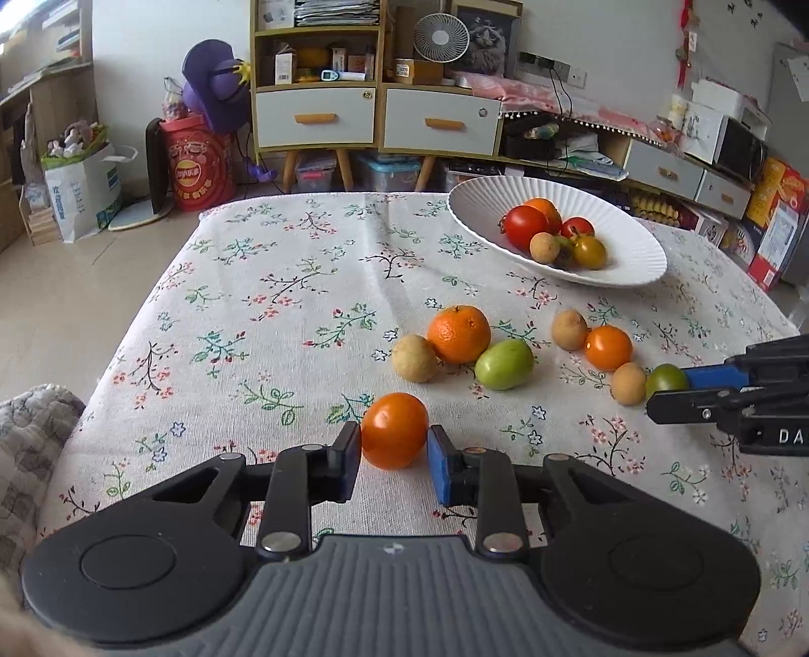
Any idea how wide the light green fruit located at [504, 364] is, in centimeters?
3.6 cm
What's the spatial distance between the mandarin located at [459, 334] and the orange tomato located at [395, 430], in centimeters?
8.1 cm
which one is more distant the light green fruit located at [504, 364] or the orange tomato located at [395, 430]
the light green fruit
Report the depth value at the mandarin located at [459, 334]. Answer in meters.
0.208 m
